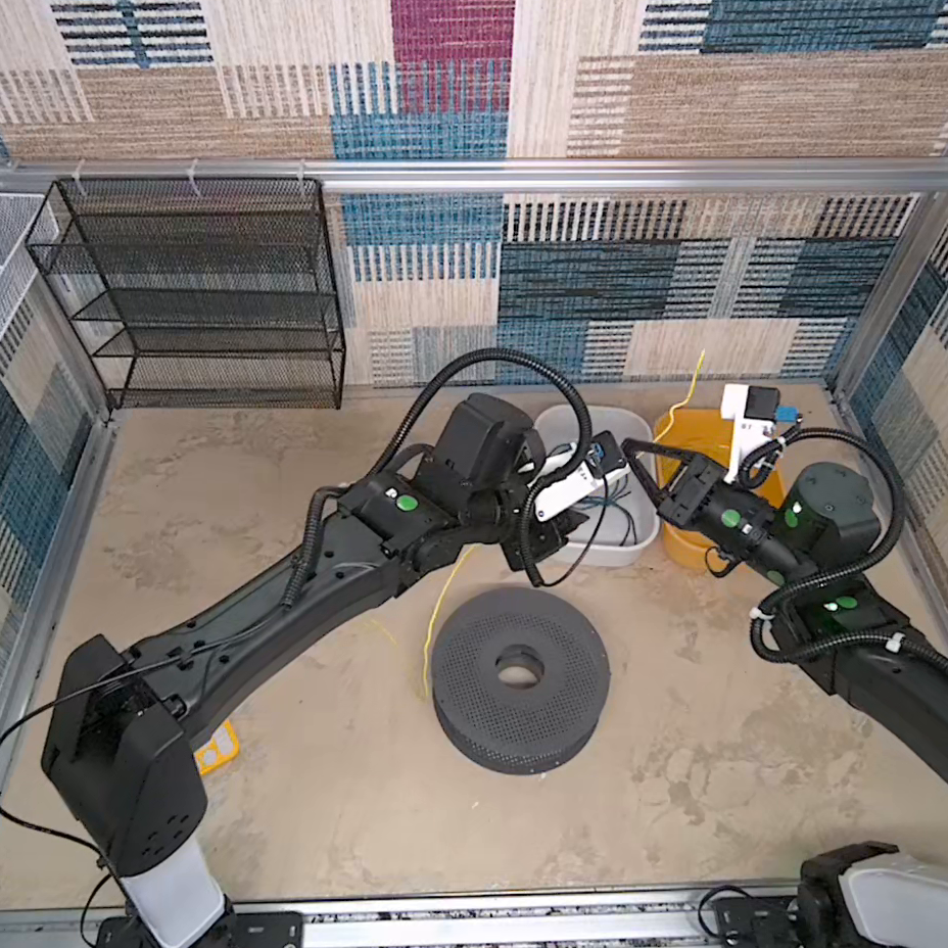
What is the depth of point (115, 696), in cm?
47.0
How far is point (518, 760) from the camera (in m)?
0.863
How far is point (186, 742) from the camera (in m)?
0.436
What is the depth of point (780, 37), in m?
0.874
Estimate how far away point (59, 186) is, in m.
0.945
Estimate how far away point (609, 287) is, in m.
1.151
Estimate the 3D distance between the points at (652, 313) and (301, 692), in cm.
75.3
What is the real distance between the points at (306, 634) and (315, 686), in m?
0.444
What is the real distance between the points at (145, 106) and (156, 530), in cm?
53.7
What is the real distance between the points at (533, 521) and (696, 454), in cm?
16.3
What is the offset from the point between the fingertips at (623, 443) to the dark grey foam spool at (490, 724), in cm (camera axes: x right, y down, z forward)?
-12.6, 29.7, 6.4
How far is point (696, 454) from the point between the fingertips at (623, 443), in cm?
7.7
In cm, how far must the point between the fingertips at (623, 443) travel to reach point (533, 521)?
14.1
